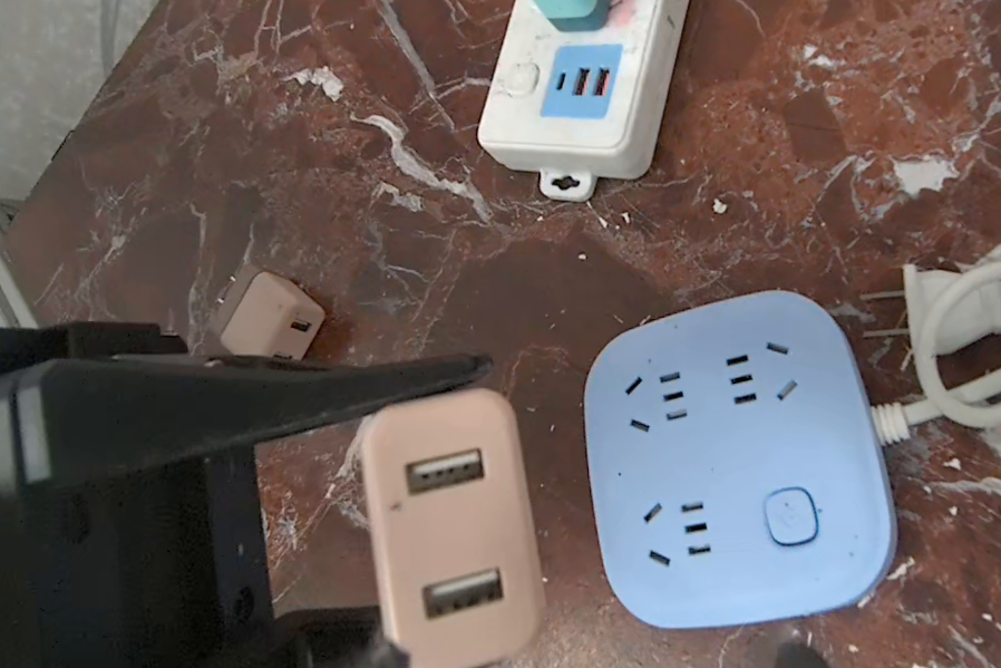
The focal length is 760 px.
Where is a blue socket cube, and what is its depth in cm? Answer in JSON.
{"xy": [741, 465], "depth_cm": 25.2}
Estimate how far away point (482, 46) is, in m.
0.409
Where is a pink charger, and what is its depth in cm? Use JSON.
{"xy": [452, 534], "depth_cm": 12.2}
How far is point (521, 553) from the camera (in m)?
0.124
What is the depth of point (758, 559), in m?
0.241
